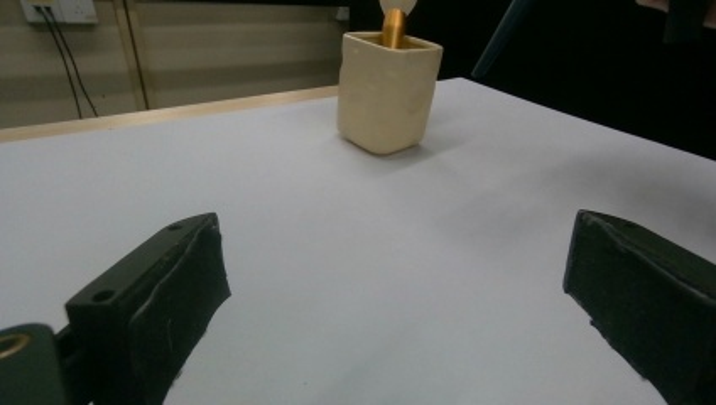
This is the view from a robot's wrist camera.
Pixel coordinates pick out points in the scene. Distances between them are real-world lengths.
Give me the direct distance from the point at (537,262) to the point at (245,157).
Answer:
0.270 m
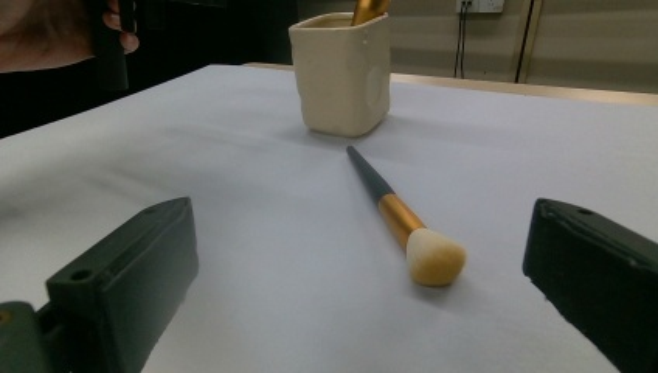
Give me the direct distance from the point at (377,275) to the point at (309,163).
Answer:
0.149 m
